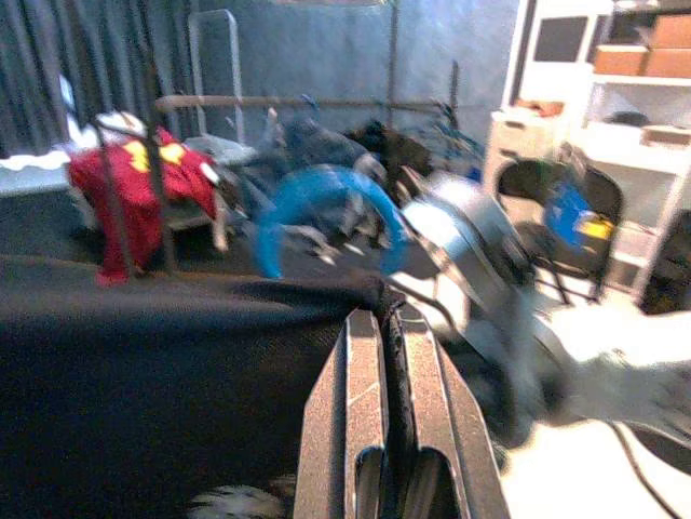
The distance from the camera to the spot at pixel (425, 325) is 90 millimeters.
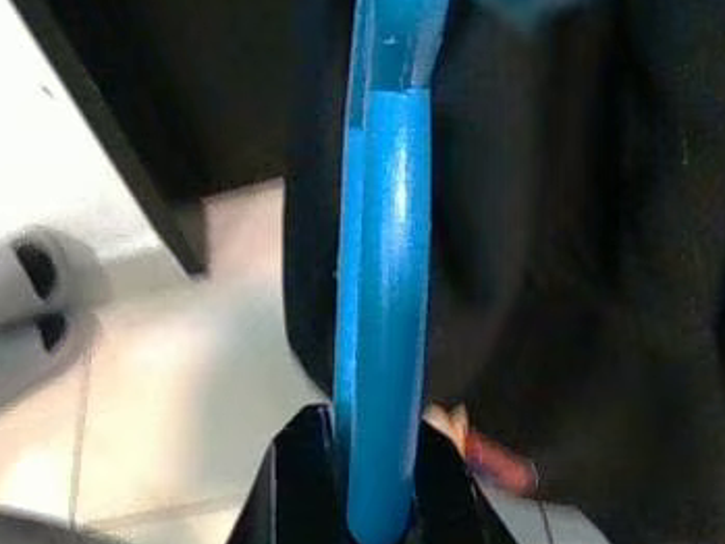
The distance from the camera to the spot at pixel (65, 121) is 931 millimeters.
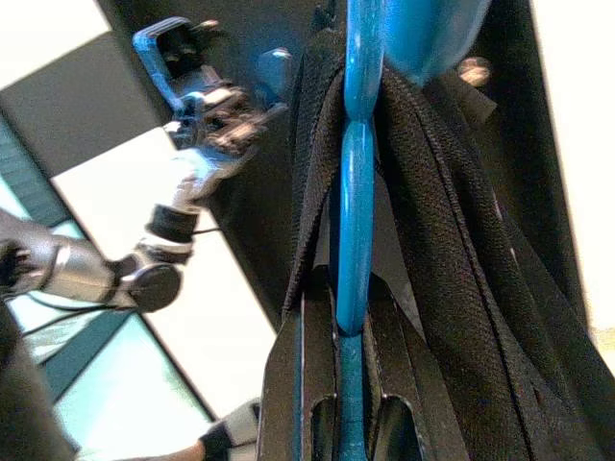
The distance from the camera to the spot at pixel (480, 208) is 86 millimeters.
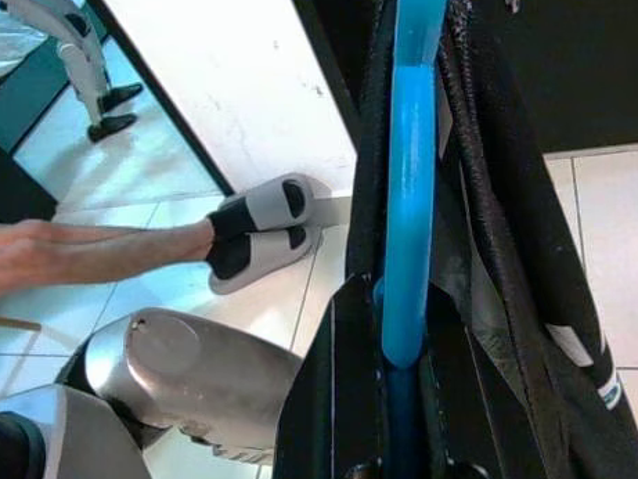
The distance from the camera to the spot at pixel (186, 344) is 374 millimeters.
